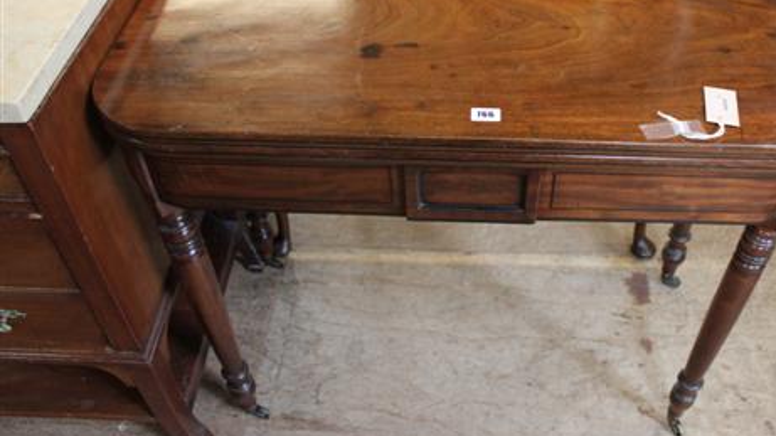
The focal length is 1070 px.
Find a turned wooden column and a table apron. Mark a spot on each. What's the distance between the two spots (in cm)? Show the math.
Turned wooden column: pixel (201, 287), depth ≈ 159.4 cm
Table apron: pixel (480, 191), depth ≈ 141.7 cm
Difference in the image plane ≈ 43.8 cm
Depth difference = 159.4 − 141.7 = 17.7 cm
Distance = √(difference in the image plane² + depth difference²) = √(43.8² + 17.7²) = 47.2 cm
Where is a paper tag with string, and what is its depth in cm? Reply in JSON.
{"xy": [694, 127], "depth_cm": 133.5}
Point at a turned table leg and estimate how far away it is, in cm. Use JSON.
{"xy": [721, 317], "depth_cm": 162.0}
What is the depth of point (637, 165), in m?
1.35
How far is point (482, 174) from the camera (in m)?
1.40
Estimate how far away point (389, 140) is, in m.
1.33
